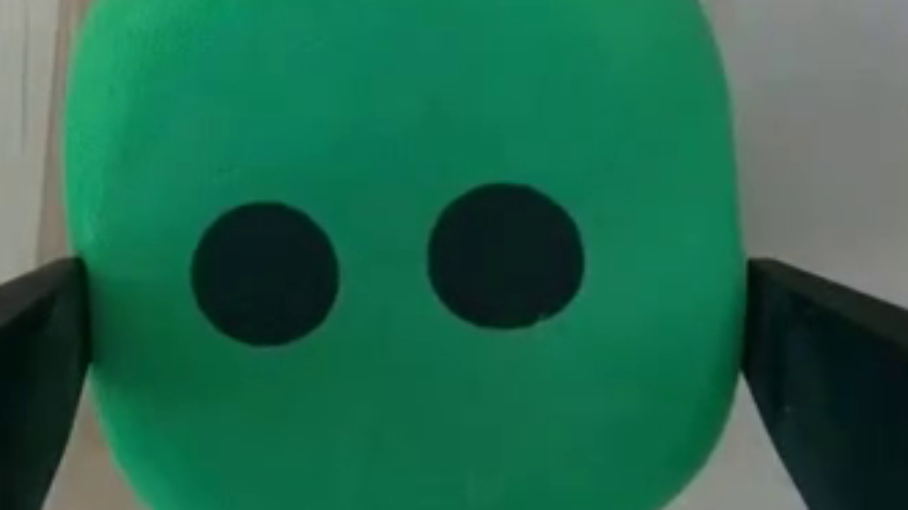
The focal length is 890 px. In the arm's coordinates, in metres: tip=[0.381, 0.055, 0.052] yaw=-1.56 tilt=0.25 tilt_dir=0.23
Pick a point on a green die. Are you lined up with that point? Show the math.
Green die: pixel (404, 179)
Spot straight below the gripper: (419, 291)
Offset right in the picture: about -0.003 m
Offset up in the picture: about 0.015 m
Picture right, in the arm's axes = (cos(yaw), sin(yaw)) = (cos(-1.56), sin(-1.56)) = (0.011, -1.000)
Picture up, in the arm's axes = (-sin(yaw), cos(yaw)) = (1.000, 0.011)
Move = offset right * picture right + offset up * picture up = -0.003 * (0.011, -1.000) + 0.015 * (1.000, 0.011) = (0.015, 0.003) m
Target = tip + move = (0.381, 0.055) + (0.015, 0.003) = (0.396, 0.058) m
Length of the move = sqrt(0.015^2 + 0.003^2) = 0.015 m
Lined up (within 0.02 m)? 0.015 < 0.02, so yes
